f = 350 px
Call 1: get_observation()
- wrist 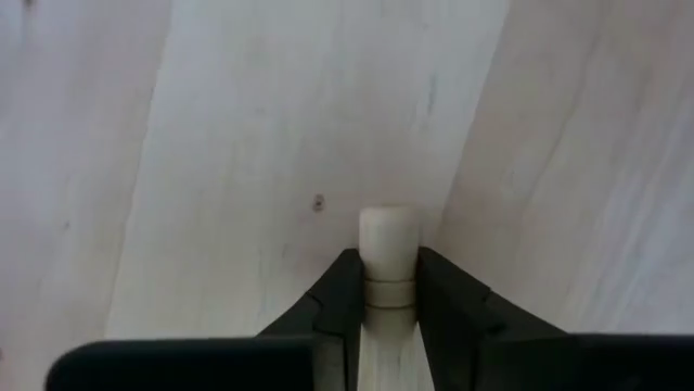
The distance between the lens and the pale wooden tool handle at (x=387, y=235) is 9.7 cm.
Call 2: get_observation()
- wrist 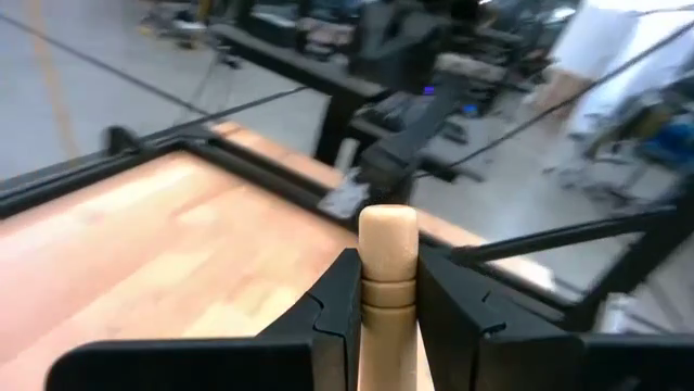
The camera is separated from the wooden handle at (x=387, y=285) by 9.6 cm.
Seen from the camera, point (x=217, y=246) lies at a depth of 46.9 cm.
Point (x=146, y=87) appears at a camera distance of 284.6 cm.
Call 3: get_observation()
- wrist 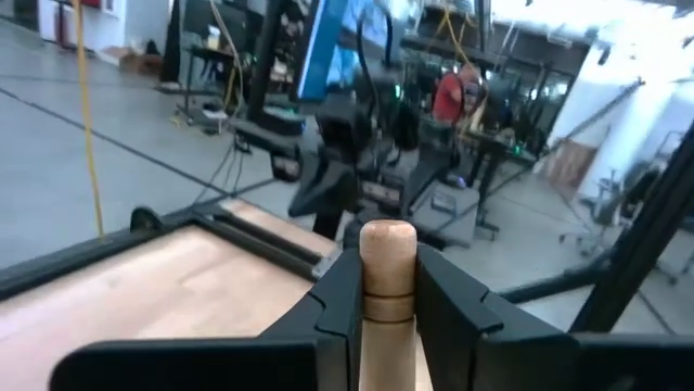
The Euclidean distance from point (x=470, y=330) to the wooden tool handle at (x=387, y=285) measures 3.3 cm.
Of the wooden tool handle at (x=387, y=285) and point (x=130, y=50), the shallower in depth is the wooden tool handle at (x=387, y=285).
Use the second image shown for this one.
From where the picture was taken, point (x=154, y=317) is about 35.8 cm away.
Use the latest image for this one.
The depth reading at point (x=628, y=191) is 365.7 cm.
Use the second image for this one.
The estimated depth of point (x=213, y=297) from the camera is 40.1 cm.
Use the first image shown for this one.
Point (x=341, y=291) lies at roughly 7.6 cm from the camera.
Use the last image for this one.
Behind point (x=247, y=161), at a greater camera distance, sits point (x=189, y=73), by 76.3 cm.
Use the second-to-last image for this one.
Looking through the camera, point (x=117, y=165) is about 51.9 cm away.
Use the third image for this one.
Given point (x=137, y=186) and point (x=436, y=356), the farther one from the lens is point (x=137, y=186).
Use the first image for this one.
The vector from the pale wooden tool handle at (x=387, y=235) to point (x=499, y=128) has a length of 4.5 cm.
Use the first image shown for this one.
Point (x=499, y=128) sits 10.1 cm from the camera.
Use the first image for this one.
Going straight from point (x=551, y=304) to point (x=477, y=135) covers 5.7 cm.
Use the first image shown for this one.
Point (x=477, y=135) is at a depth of 10.1 cm.
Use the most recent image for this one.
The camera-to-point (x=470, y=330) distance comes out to 6.1 cm.
